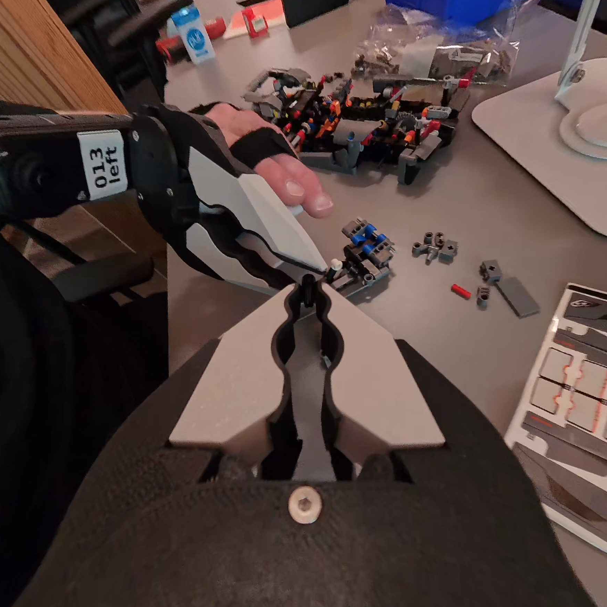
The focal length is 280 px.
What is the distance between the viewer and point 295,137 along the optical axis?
0.343 m

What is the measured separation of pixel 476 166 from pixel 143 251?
2.642 ft

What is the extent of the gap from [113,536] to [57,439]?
0.308m

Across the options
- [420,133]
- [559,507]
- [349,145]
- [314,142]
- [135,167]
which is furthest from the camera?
[314,142]

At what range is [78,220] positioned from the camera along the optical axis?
1.768 m

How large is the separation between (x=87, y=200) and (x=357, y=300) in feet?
0.681

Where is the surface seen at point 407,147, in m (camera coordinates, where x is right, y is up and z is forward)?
(0.106, 0.157, 0.284)

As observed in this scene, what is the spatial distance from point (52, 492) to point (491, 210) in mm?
478

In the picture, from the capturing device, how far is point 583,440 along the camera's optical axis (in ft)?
0.529

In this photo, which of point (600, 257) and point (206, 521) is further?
point (600, 257)

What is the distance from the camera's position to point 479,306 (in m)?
0.221

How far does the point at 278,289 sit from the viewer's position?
0.523ft

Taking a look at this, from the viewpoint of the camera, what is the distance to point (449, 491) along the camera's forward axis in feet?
0.175

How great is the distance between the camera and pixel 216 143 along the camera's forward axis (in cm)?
15.0

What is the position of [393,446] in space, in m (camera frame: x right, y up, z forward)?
(0.020, -0.032, 0.062)

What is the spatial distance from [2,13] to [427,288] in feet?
2.269

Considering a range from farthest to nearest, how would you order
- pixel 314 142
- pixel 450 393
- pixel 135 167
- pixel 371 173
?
1. pixel 314 142
2. pixel 371 173
3. pixel 135 167
4. pixel 450 393

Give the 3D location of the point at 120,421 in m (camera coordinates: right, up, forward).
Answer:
(-0.204, -0.133, 0.313)

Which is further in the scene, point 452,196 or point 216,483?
point 452,196

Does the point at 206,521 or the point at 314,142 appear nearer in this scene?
the point at 206,521

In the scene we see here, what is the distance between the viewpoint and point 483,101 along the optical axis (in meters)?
0.327

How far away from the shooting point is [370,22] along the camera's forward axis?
0.498m

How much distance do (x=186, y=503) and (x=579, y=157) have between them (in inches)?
15.37
